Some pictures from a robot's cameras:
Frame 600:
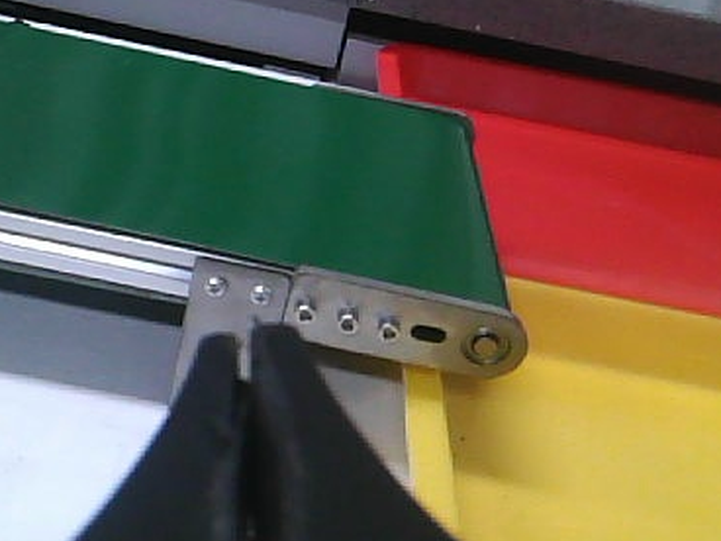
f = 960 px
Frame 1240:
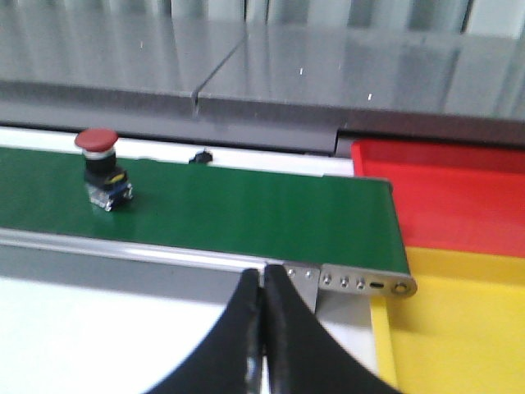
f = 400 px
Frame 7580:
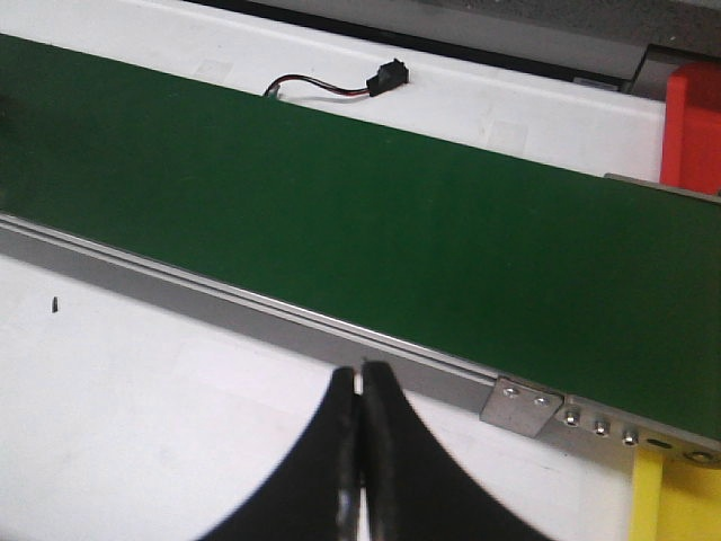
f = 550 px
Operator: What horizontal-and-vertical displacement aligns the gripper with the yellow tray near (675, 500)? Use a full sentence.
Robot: Aligning the claw with the yellow tray near (675, 500) in the gripper frame takes 0.173 metres right and 0.165 metres down.
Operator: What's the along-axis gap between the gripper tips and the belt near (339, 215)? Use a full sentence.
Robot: The forward distance from the fingertips along the gripper's axis to the belt near (339, 215) is 0.232 metres.
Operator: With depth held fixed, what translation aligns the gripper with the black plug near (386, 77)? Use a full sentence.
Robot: You point straight at the black plug near (386, 77) after moving 0.020 metres right and 0.047 metres up.
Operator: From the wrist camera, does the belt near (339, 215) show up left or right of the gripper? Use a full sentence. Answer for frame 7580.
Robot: Relative to the gripper, the belt near (339, 215) is on the left.
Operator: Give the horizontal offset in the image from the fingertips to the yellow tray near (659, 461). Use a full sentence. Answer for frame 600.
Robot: Centering the tool tip on the yellow tray near (659, 461) calls for a sideways translation of 0.155 metres right.
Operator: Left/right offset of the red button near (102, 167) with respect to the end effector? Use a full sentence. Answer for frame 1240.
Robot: To line the gripper up with the red button near (102, 167), it needs to move 0.159 metres left.
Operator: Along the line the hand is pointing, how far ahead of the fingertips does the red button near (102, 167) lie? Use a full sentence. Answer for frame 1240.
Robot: Along the gripper's pointing direction, the red button near (102, 167) lies ahead of the fingertips by 0.278 metres.
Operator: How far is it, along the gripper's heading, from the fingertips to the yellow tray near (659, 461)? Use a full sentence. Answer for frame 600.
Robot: Along the tool axis, the yellow tray near (659, 461) sits beyond the tool tip by 0.207 metres.
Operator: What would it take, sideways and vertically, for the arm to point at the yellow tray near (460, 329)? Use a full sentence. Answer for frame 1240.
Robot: Centering the claw on the yellow tray near (460, 329) means moving it 0.182 metres right and 0.185 metres down.
